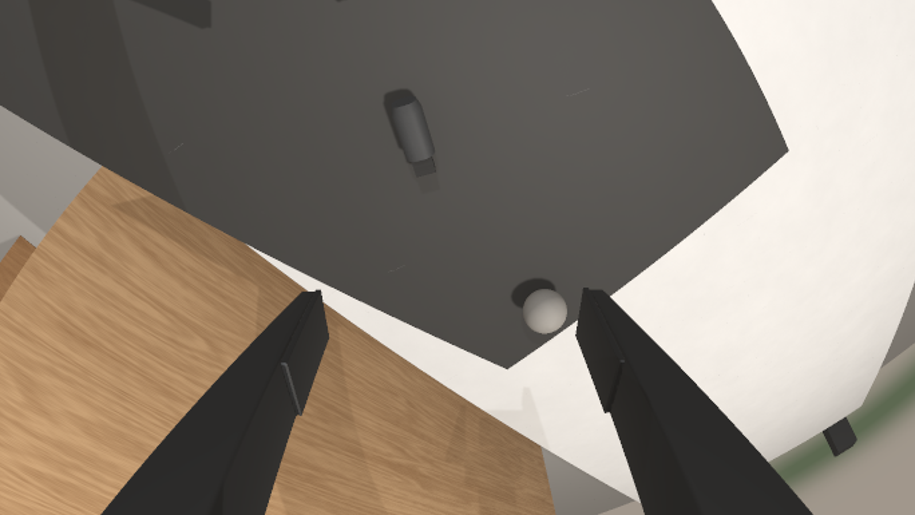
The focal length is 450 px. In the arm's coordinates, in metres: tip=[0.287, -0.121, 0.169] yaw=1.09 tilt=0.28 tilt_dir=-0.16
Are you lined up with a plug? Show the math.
Plug: at (414, 134)
Going straight down, the gripper lands at: (422, 78)
Offset right in the image ~ -0.008 m
Offset up in the image ~ -0.030 m
Image right, in the arm's axes = (cos(yaw), sin(yaw)) = (cos(1.09), sin(1.09)) = (0.462, 0.887)
Image up, in the arm's axes = (-sin(yaw), cos(yaw)) = (-0.887, 0.462)
Move = offset right * image right + offset up * image up = -0.008 * (0.462, 0.887) + (-0.030) * (-0.887, 0.462) = (0.023, -0.021) m
New position = tip + move = (0.287, -0.121) + (0.023, -0.021) = (0.310, -0.142) m
Distance to move = sqrt(0.023**2 + (-0.021)**2) = 0.031 m
Lined up (within 0.02 m)? 0.031 >= 0.02, so no
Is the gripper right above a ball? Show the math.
Ball: at (545, 311)
Going straight down, the gripper lands at: (422, 78)
Offset right in the image ~ 0.093 m
Offset up in the image ~ -0.189 m
Image right, in the arm's axes = (cos(yaw), sin(yaw)) = (cos(1.09), sin(1.09)) = (0.462, 0.887)
Image up, in the arm's axes = (-sin(yaw), cos(yaw)) = (-0.887, 0.462)
Move = offset right * image right + offset up * image up = 0.093 * (0.462, 0.887) + (-0.189) * (-0.887, 0.462) = (0.211, -0.005) m
New position = tip + move = (0.287, -0.121) + (0.211, -0.005) = (0.498, -0.126) m
Distance to move = sqrt(0.211**2 + (-0.005)**2) = 0.211 m
Lined up (within 0.02 m)? 0.211 >= 0.02, so no
